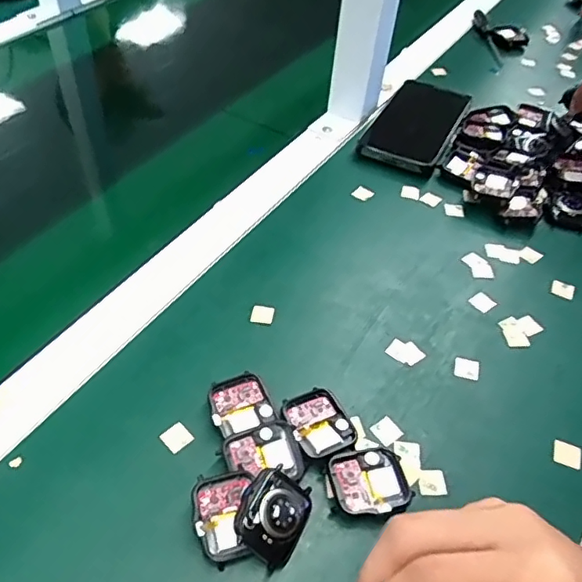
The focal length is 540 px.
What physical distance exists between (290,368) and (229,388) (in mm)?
53

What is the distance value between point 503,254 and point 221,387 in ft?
0.886

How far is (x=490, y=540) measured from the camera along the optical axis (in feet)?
0.713

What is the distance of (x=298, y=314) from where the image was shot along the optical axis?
0.403 meters

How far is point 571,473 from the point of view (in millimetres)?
333

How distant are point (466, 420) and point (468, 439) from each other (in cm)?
1.3

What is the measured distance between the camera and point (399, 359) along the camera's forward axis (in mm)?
381

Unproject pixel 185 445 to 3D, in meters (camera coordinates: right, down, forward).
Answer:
(-0.065, 0.095, 0.322)

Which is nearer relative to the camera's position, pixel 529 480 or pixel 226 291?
pixel 529 480

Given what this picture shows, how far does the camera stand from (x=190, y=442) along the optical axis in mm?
323

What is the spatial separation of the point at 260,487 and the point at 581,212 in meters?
0.380

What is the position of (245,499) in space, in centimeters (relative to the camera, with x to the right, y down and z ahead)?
(-2.4, 11.0, 27.8)

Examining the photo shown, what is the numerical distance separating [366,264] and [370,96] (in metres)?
0.221

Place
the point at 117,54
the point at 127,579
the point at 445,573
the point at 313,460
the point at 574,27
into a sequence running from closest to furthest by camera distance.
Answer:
the point at 445,573
the point at 127,579
the point at 313,460
the point at 574,27
the point at 117,54

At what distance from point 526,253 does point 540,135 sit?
157 millimetres

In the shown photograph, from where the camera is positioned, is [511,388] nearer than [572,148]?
Yes

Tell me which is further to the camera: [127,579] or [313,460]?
[313,460]

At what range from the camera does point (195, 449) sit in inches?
12.59

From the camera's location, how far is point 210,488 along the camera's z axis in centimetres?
29.0

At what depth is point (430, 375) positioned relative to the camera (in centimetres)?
37.2

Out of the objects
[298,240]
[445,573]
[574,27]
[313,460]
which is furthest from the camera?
[574,27]

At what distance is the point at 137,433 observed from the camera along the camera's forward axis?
12.72 inches

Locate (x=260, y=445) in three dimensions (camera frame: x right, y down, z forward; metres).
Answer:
(-0.018, 0.091, 0.313)
